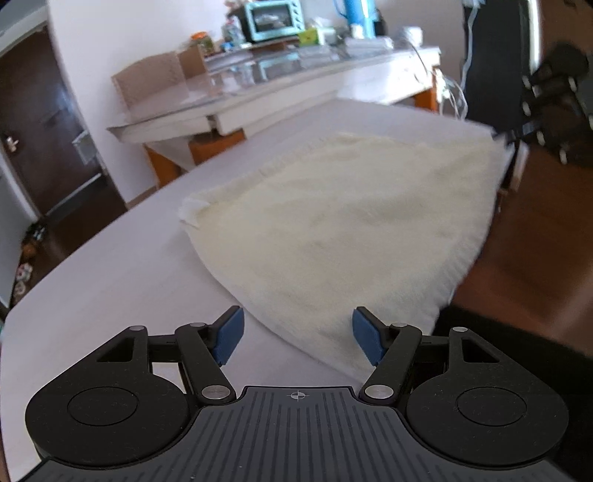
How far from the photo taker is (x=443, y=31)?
915 mm

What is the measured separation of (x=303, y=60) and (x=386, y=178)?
504 millimetres

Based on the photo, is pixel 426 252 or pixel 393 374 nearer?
pixel 393 374

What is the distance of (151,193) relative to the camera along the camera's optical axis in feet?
5.758

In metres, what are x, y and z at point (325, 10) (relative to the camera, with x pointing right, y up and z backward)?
(0.186, 1.521, -1.313)

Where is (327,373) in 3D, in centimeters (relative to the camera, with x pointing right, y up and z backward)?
(1.8, -7.6, -15.1)

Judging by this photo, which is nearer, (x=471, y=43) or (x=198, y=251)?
(x=198, y=251)

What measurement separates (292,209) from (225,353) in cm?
18.0

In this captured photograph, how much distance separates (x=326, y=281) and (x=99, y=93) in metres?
1.821

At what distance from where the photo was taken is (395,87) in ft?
2.232

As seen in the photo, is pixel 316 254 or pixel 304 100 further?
pixel 304 100

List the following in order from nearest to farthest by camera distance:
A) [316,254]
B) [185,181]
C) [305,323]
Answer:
1. [305,323]
2. [316,254]
3. [185,181]

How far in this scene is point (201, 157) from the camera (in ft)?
1.487

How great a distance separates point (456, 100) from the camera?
0.888m

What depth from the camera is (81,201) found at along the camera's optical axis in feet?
7.246

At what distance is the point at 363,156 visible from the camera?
320 millimetres

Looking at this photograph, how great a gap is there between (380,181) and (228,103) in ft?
0.904

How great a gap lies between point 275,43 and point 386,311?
1.909 metres

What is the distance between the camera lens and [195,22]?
1304 mm

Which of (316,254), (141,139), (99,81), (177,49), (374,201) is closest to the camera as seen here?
(316,254)

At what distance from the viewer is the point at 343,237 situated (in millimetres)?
228

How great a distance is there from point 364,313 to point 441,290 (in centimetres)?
6.9

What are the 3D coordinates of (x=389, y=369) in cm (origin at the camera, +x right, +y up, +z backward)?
(2.6, -3.5, -6.9)
